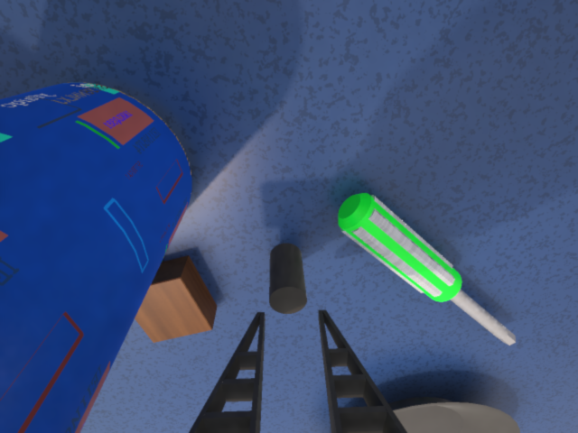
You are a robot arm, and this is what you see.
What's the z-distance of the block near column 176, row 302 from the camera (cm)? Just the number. 14
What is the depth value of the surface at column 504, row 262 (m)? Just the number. 0.16
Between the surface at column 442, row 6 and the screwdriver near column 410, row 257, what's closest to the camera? surface at column 442, row 6
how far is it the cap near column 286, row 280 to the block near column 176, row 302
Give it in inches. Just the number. 2
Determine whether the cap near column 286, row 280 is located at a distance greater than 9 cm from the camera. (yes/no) Yes.
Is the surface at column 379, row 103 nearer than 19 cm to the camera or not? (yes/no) Yes.
